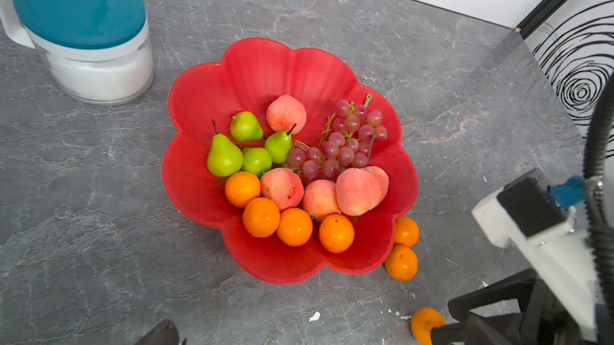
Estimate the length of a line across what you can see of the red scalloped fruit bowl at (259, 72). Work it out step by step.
True size ≈ 24.5 cm
Edges: (188, 69), (389, 251)
Size in pixels = sqrt((389 - 188)^2 + (251 - 69)^2) = 271 px
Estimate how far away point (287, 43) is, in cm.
41.7
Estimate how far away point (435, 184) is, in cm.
39.8
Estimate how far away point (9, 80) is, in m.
0.266
